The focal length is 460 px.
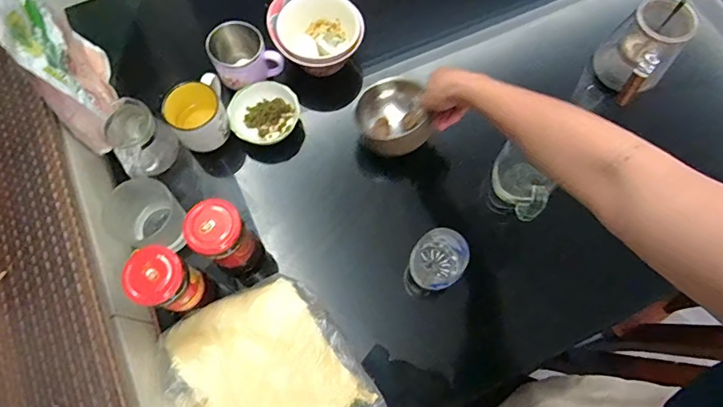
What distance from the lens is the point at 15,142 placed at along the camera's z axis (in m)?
0.570

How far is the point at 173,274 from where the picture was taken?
525 millimetres

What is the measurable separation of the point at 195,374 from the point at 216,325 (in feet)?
0.206

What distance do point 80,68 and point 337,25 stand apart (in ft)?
1.293

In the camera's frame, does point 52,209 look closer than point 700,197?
No

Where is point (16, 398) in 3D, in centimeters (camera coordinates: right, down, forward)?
(-35.1, 19.8, 46.7)

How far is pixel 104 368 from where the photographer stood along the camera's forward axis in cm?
47.7

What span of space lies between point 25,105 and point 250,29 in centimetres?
31.8

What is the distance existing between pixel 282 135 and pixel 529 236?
43.3 centimetres

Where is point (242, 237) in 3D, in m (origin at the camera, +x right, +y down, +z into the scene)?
(-0.148, 0.042, 0.570)

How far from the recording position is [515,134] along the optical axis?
1.575 feet

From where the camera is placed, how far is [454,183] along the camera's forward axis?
815 millimetres

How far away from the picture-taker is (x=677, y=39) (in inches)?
25.46

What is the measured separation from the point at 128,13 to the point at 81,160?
0.371 m

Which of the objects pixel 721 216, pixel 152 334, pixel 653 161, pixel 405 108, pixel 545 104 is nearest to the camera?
pixel 721 216

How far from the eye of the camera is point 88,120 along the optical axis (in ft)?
2.136

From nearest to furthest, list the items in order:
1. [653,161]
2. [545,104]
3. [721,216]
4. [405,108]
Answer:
[721,216], [653,161], [545,104], [405,108]

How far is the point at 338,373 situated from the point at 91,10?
2.579 feet

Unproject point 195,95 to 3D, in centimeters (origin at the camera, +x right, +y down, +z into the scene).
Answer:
(-24.3, -15.8, 67.3)

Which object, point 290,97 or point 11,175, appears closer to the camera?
point 11,175

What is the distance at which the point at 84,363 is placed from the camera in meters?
0.478

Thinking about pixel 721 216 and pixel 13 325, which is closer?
pixel 721 216

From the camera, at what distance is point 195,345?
576mm
